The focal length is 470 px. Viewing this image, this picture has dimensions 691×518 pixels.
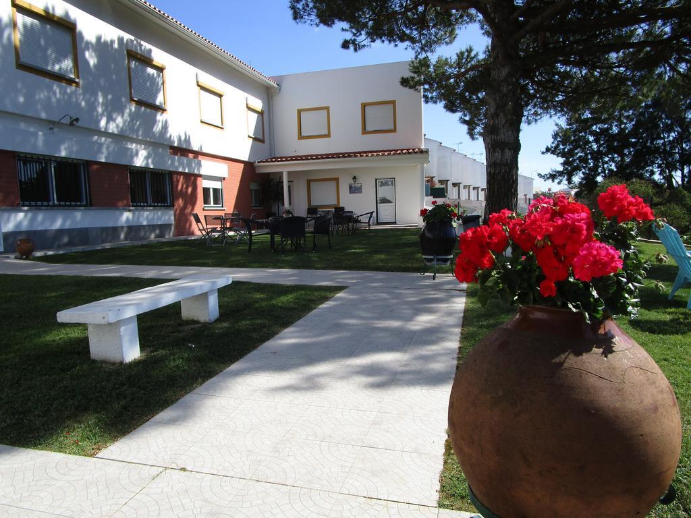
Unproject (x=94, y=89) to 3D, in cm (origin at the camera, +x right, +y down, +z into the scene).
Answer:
(-668, -453, 1244)

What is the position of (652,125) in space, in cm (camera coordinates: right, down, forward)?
(1653, -717, 2508)

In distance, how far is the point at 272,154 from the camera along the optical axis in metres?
22.0

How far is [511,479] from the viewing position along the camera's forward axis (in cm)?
139

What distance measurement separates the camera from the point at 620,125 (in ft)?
84.8

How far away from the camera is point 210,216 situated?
1689 cm

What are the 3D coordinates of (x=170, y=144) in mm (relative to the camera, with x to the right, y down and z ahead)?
(-5717, -3756, 15227)

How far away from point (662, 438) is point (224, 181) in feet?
60.0

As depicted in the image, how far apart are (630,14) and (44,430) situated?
1040 cm

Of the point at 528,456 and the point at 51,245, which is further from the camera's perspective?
the point at 51,245

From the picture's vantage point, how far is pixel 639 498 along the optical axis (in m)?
1.34

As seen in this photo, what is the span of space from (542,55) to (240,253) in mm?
7700

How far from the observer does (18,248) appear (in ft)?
33.0

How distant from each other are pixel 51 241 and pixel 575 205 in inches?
498

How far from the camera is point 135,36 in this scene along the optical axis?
14.0 metres

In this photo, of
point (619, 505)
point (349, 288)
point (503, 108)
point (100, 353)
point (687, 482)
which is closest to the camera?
point (619, 505)

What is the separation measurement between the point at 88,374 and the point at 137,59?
13.4 m

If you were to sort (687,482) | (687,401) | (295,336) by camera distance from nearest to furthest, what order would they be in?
(687,482) < (687,401) < (295,336)

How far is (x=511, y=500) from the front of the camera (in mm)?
1416

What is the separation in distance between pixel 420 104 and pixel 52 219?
1477 centimetres

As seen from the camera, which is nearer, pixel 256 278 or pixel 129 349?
pixel 129 349

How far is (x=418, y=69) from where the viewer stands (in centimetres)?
1264

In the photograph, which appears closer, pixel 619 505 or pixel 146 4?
pixel 619 505
